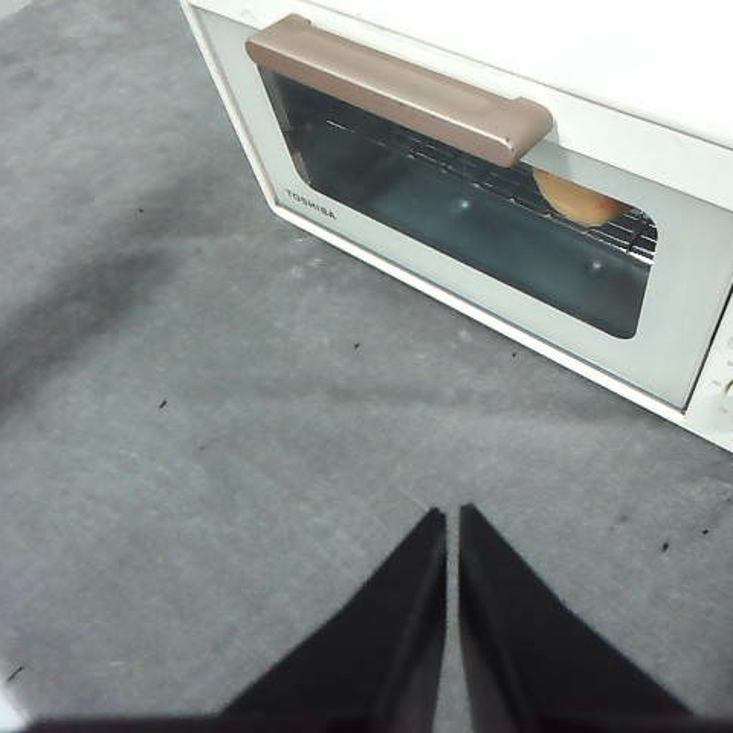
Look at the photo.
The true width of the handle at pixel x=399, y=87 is 2.5 cm.
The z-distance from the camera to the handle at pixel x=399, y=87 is 26.9 cm.
